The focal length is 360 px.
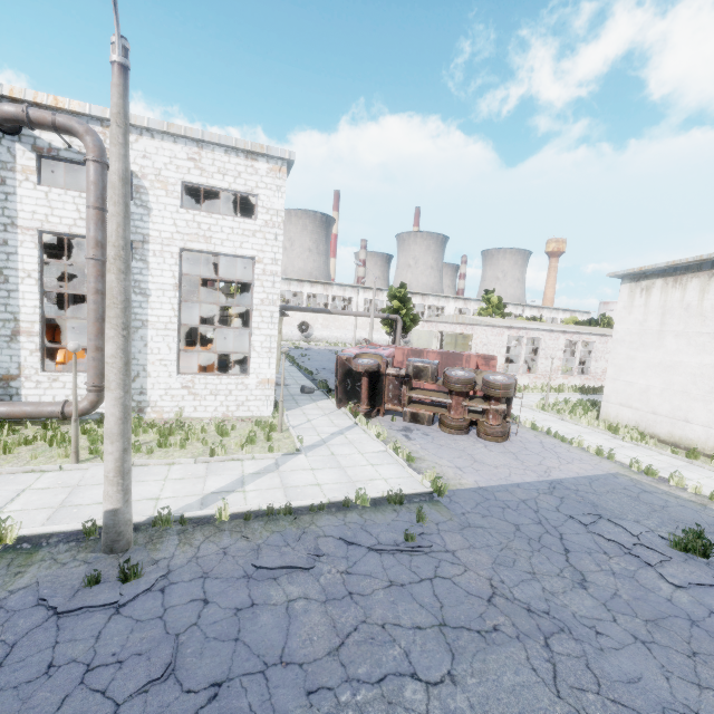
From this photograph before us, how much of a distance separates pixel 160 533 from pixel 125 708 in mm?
3503

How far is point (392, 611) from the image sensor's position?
19.3ft

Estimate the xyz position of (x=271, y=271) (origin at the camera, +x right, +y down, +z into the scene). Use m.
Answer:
(-3.68, -3.68, 15.39)

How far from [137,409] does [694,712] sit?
16606 mm

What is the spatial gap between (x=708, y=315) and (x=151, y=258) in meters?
23.2

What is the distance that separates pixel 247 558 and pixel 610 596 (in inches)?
270

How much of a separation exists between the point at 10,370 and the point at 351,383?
13163mm

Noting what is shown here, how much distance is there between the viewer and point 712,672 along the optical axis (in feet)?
17.2

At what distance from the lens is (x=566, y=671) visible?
509 centimetres

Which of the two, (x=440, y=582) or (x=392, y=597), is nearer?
(x=392, y=597)

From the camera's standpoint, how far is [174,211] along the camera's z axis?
1390 centimetres

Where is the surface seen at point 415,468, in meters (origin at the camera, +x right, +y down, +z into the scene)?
(1.93, 3.65, 11.73)

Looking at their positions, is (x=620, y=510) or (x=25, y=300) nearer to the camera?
(x=620, y=510)

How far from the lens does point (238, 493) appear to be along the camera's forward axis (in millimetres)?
9219

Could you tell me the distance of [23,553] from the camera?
651cm

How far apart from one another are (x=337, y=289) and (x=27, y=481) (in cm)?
5160

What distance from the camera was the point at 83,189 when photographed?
884 inches

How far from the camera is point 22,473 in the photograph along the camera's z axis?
30.7 ft

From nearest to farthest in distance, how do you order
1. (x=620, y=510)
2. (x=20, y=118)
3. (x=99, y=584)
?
(x=99, y=584)
(x=620, y=510)
(x=20, y=118)

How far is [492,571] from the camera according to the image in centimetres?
704

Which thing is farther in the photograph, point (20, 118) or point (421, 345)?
point (421, 345)

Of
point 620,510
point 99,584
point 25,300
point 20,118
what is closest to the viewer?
point 99,584

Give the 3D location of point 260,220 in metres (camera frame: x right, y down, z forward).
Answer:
(-4.05, -5.73, 14.98)
